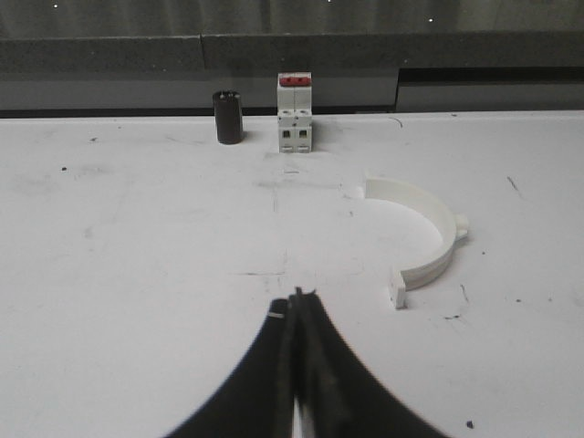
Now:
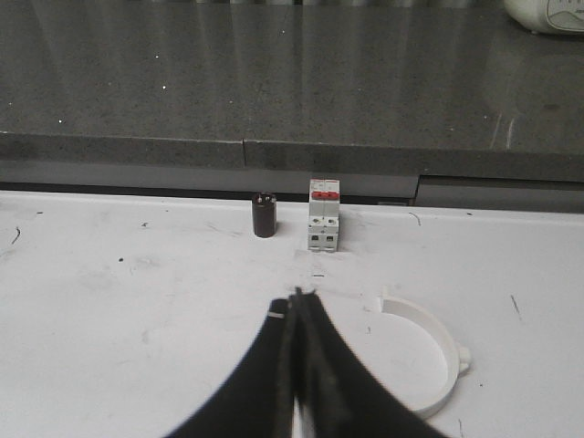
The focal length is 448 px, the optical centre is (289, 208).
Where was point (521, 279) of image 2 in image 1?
[517, 163]
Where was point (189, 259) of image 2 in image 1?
[144, 165]
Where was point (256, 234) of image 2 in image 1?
[221, 140]
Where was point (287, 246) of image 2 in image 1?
[256, 151]
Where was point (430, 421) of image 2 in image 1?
[427, 290]
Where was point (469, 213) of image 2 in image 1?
[454, 114]
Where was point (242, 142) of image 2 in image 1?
[199, 37]
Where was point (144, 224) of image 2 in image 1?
[93, 139]
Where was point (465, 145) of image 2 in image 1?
[446, 29]
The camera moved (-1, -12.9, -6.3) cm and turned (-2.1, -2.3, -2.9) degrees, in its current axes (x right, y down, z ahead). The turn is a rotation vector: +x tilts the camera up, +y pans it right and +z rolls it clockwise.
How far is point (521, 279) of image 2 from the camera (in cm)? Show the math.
Same point in image 1: (517, 163)
Lens distortion: small
Without the rotation = (517, 163) rotated by (2.1, 2.3, 2.9) degrees = (544, 158)
Shift in y = 158 - 279 = -121 px
Pixels from centre = 158 - 208 = -50 px
Depth = (focal length * move down - pixels from centre * move ahead) / shift = (448 * (-12.9) - (-50) * (-6.3)) / (-121) = (-5779.2 - 315) / (-121) = -6094.2 / (-121) = 50.4 cm
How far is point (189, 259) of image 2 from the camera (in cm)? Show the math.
Same point in image 1: (144, 165)
Lens distortion: small
Without the rotation = (144, 165) rotated by (2.1, 2.3, 2.9) degrees = (166, 142)
Shift in y = 142 - 259 = -117 px
Pixels from centre = 142 - 208 = -66 px
Depth = (focal length * move down - pixels from centre * move ahead) / shift = (448 * (-12.9) - (-66) * (-6.3)) / (-117) = (-5779.2 - 415.8) / (-117) = -6195 / (-117) = 52.9 cm
